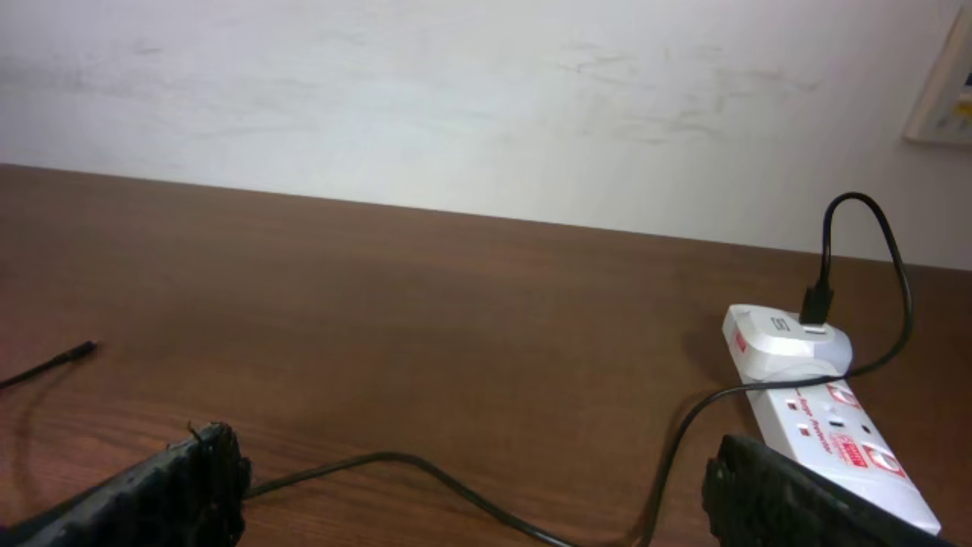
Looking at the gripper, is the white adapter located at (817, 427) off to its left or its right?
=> right
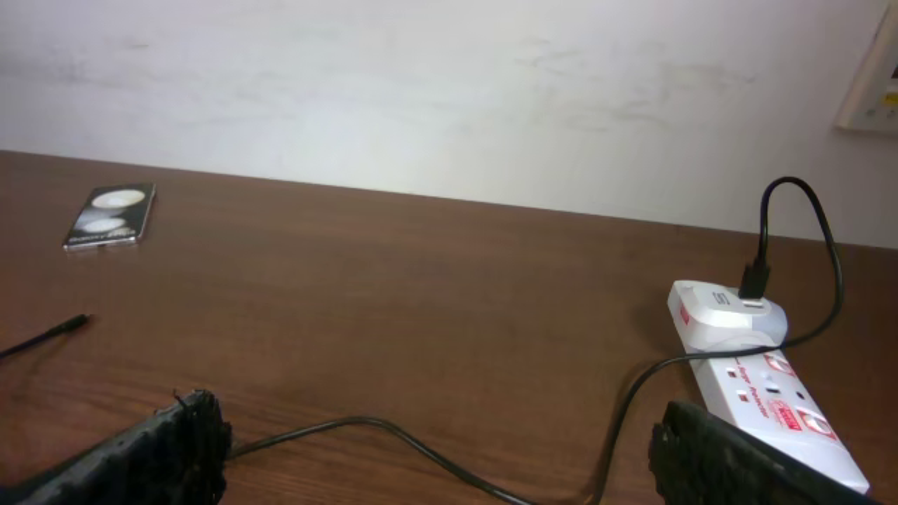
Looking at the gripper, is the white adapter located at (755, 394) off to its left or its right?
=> right
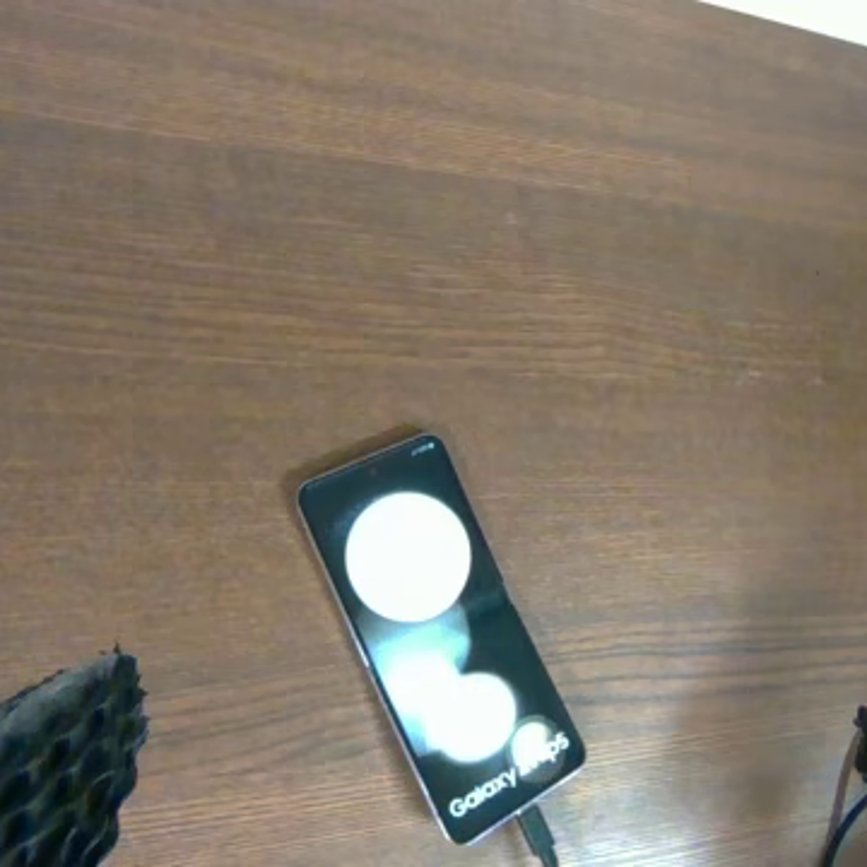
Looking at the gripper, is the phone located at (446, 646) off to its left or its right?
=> left
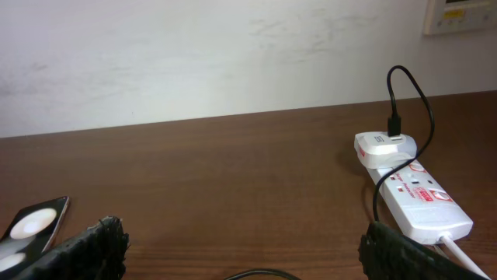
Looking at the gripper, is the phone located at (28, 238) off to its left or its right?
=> left
